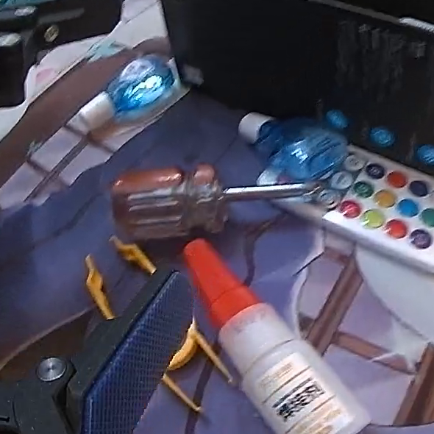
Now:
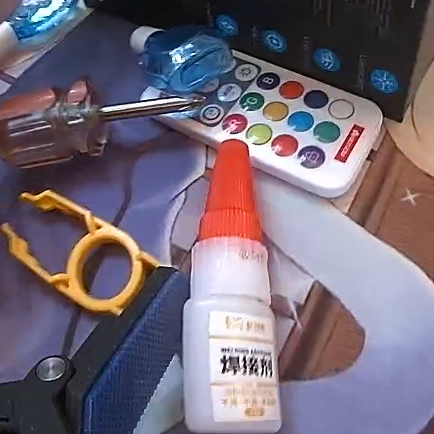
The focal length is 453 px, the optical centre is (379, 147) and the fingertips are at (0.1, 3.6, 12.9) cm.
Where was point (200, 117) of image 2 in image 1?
[317, 202]
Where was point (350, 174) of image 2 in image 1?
out of view
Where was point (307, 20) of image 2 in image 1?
[415, 121]
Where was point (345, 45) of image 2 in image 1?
out of view
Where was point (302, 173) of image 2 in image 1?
[413, 252]
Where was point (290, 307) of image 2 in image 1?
[408, 365]
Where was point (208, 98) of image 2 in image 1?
[323, 185]
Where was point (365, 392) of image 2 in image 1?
out of view
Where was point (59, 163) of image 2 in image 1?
[180, 236]
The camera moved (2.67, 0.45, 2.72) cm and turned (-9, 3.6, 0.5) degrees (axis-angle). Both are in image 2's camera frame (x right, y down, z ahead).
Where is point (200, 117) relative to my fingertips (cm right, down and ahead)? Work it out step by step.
In image 1: (317, 202)
Lens distortion: too large to triangulate
Estimated depth: about 14.8 cm
Right of the camera: about -6.2 cm
Down from the camera: about -1.1 cm
From the fingertips = (right, down, depth) - fingertips = (-6.2, -1.1, 14.8) - (0.1, 3.6, 12.9) = (-6.3, -4.7, 1.9) cm
Would the fingertips close on that exact spot? no
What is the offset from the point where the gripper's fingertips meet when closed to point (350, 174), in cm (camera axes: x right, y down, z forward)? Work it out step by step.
In image 1: out of view, so can't triangulate
Estimated depth: about 14.2 cm
Right of the camera = (x - centre x) * depth / focal length = (350 - 379) * 14.2 / 453 = -0.9 cm
Down from the camera = (y - centre y) * depth / focal length = (174 - 147) * 14.2 / 453 = 0.8 cm
From the fingertips = (right, down, depth) - fingertips = (-0.9, 0.8, 14.2) - (0.1, 3.6, 12.9) = (-1.0, -2.8, 1.3) cm
Would the fingertips close on that exact spot? no
